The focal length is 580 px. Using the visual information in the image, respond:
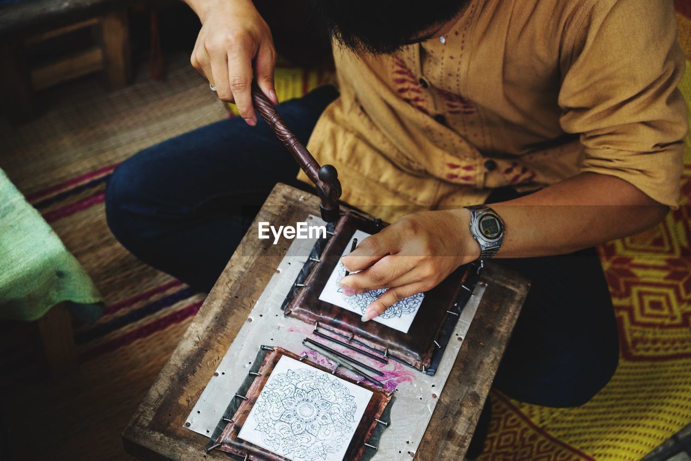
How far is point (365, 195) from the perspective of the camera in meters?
1.14

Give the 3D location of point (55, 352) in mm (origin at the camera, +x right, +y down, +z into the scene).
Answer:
(-624, 263, 1256)

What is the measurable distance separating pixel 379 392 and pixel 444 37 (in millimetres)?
560

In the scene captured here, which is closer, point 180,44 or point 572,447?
point 572,447

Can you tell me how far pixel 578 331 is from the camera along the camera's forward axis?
3.52 ft

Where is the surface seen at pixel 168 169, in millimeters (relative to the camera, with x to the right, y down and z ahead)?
(-356, -122, 1174)

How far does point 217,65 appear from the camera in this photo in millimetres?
982

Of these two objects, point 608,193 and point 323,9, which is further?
point 608,193

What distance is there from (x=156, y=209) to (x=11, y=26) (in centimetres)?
63

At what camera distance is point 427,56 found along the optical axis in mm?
994

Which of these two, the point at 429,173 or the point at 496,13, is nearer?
the point at 496,13

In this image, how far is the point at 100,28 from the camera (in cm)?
165

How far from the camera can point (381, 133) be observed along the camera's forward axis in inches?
45.6

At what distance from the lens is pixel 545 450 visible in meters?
1.27

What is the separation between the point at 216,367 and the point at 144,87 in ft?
4.10

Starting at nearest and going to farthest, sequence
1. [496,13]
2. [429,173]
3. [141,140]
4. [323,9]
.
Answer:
[323,9]
[496,13]
[429,173]
[141,140]

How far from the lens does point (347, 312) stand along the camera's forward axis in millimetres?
903

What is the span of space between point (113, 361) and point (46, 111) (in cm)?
85

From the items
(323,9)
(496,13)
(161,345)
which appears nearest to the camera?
(323,9)

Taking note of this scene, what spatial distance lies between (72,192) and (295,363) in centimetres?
108

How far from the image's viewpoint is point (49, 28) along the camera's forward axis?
4.71ft

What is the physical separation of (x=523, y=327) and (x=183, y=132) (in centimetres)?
115

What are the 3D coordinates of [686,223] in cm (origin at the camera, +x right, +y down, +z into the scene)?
(82, -2, 140)
